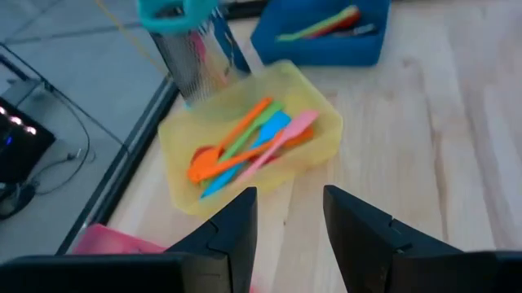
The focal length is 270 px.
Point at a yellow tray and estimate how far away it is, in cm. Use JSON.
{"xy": [194, 129], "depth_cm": 47.5}
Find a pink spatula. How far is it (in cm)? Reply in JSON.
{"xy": [302, 122], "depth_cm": 42.8}
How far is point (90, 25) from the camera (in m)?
3.253
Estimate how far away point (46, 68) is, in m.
2.845
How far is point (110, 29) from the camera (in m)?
3.010
